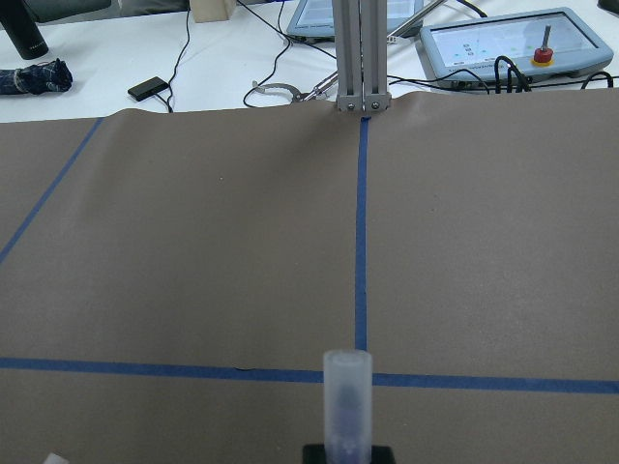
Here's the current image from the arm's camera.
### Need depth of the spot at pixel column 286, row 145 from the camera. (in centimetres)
57.0 cm

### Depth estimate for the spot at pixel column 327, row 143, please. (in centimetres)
56.2 cm

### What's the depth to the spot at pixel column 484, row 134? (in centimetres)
53.5 cm

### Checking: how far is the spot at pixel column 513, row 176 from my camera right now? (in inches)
18.9 in

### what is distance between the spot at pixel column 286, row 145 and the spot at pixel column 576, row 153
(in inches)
13.2 in

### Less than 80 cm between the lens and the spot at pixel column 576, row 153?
yes

